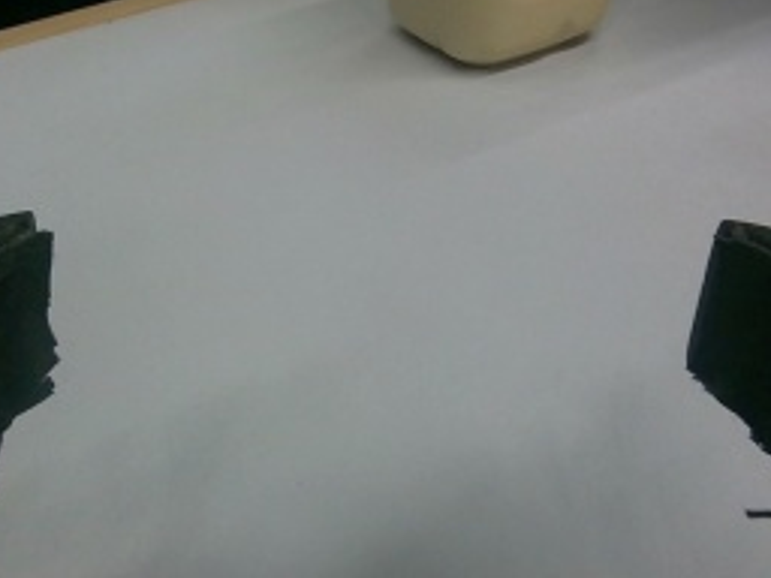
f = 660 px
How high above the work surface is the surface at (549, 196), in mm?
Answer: 0 mm
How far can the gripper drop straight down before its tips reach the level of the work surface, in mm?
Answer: 63 mm
